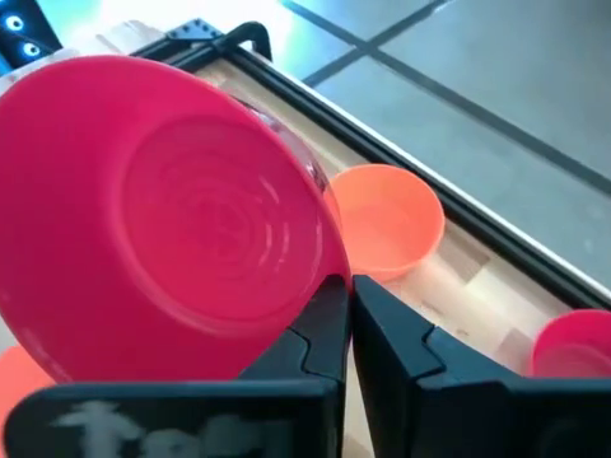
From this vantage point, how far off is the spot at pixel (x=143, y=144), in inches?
5.5 inches.
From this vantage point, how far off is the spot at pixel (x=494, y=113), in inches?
67.4 inches.
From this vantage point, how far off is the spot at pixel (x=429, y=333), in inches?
2.9 inches.
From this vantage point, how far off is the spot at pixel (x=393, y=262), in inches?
15.9 inches.
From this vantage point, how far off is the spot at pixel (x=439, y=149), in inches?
63.5 inches.
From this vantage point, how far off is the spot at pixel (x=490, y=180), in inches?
59.9 inches.
